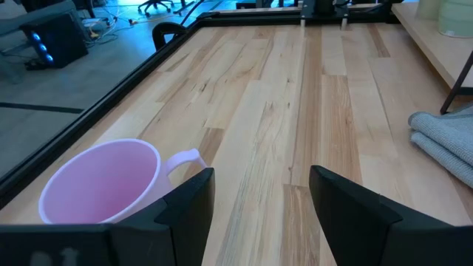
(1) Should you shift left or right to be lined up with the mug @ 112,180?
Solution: left
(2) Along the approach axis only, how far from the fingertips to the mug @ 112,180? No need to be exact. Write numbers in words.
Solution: nine centimetres
